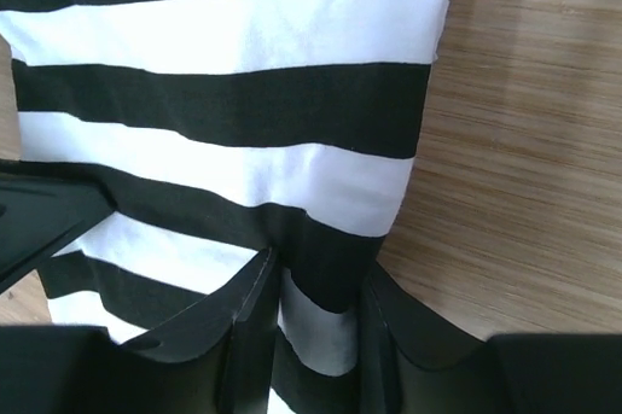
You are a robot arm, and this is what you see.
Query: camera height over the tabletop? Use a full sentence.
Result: The camera is 11.9 cm above the tabletop.
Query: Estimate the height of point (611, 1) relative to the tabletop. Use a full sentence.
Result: Relative to the tabletop, the height of point (611, 1) is 0.0 cm.
